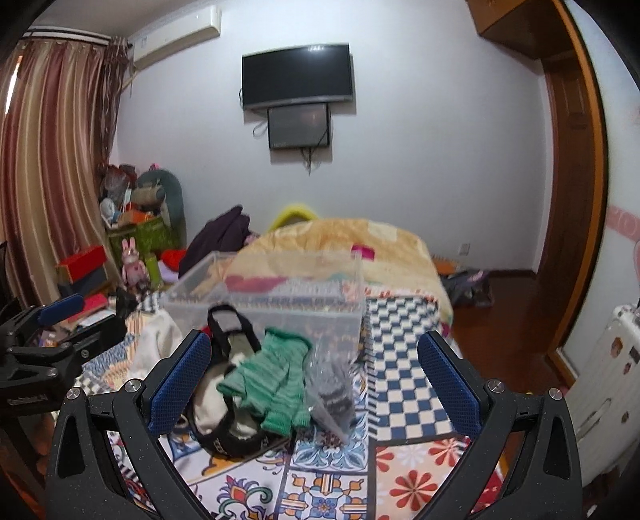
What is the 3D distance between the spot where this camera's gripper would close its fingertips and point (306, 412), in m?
0.100

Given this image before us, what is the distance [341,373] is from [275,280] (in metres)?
0.234

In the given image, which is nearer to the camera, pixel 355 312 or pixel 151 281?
pixel 355 312

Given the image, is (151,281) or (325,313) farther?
(151,281)

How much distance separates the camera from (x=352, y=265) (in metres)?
0.381

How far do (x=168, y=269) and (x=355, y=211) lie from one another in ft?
3.999

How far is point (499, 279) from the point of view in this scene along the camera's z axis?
5.422 feet

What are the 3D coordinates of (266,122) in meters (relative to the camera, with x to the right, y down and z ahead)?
(-0.313, -0.965, 1.443)

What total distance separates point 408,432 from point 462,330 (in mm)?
1281

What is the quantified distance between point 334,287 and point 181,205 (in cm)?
166.7

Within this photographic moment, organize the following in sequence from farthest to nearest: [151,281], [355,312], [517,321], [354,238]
1. [517,321]
2. [151,281]
3. [354,238]
4. [355,312]

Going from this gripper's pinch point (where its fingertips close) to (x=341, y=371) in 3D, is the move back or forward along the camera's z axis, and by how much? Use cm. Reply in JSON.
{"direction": "forward", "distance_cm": 7.8}

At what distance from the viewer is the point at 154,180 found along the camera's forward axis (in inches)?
60.59

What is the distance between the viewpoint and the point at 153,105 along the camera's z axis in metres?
1.400

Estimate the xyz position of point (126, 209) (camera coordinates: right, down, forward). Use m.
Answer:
(-1.369, -0.412, 1.409)

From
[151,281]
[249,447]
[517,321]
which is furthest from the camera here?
[517,321]

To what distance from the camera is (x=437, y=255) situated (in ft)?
5.572

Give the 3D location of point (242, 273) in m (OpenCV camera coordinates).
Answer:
(-0.122, 0.014, 0.416)

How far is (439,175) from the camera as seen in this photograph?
146.2 cm

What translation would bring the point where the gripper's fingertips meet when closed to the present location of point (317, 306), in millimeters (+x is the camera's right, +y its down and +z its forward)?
(6, 25, 246)

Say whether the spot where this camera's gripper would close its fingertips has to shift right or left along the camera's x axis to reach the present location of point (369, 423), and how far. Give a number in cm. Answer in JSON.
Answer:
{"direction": "right", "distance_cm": 5.1}

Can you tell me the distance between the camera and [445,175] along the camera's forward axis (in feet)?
4.772

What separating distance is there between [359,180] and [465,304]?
3.496 feet

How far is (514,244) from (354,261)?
2.031m

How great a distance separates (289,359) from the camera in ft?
0.737

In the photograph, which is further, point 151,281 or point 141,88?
point 141,88

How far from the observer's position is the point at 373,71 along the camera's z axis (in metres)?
1.222
